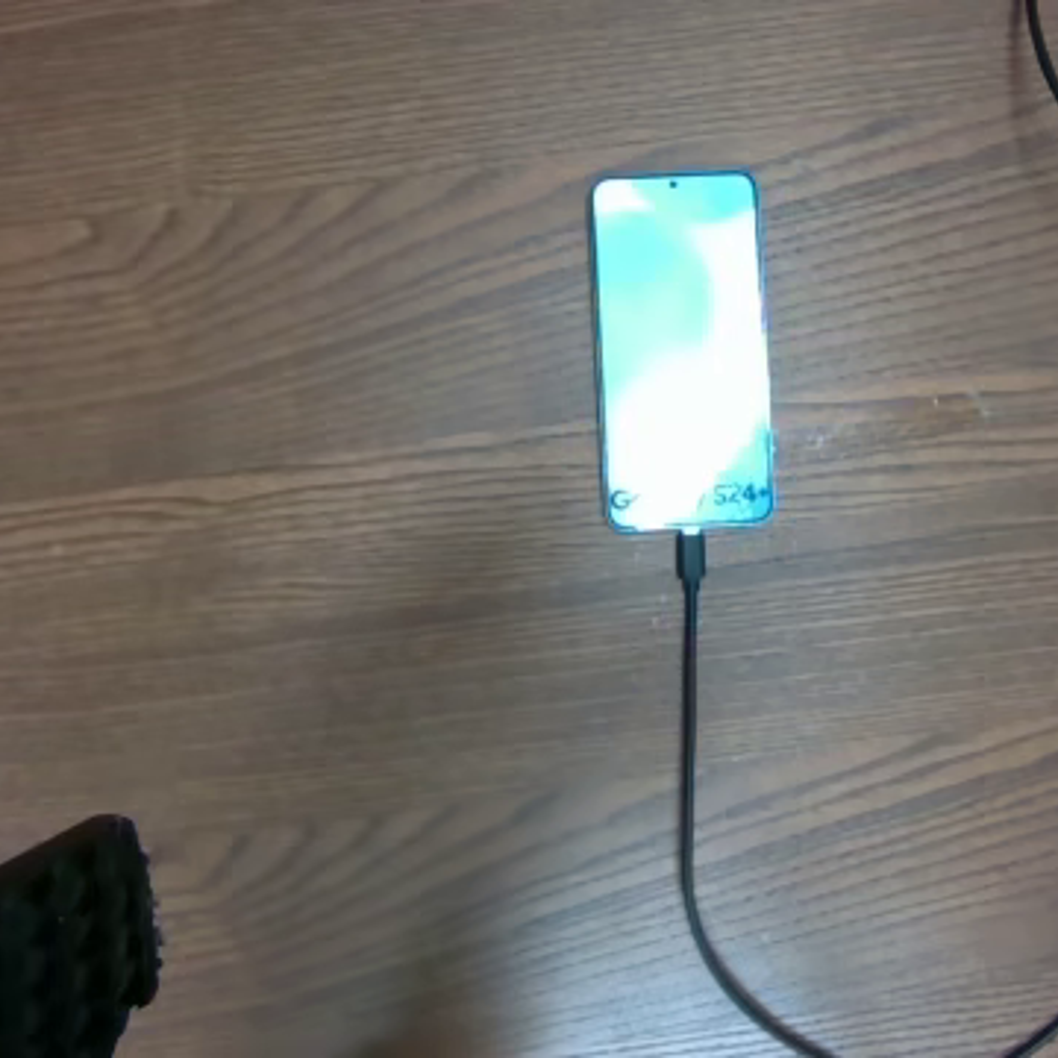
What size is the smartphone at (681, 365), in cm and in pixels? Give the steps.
Real size ≈ 15.6 cm
Opposite edges: (672, 173), (690, 526)
Apparent size = √((690 − 672)² + (526 − 173)²) = 353 px
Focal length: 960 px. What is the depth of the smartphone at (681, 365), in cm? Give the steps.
Distance from the camera = focal length × real size / apparent size = 960 × 15.6 / 353 = 42.4 cm
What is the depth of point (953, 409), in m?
0.436
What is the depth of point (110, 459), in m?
0.425
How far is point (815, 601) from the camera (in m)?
0.436
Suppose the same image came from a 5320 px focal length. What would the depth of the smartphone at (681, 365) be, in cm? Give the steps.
Distance from the camera = focal length × real size / apparent size = 5320 × 15.6 / 353 = 235.1 cm
